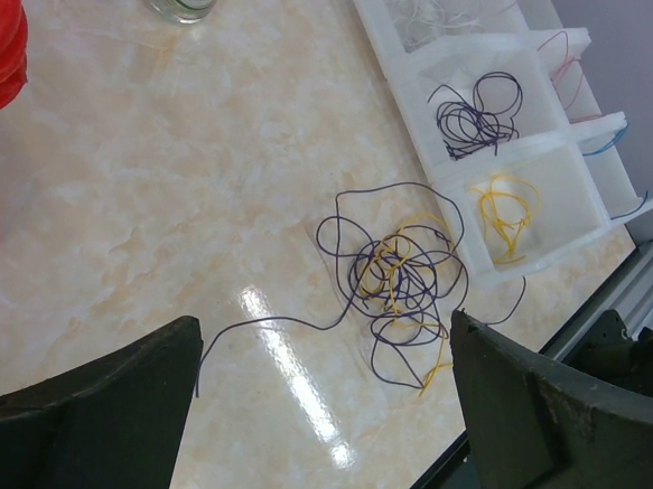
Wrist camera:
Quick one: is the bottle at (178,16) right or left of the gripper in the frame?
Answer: left
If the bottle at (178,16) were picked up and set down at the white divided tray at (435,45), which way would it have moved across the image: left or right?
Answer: right
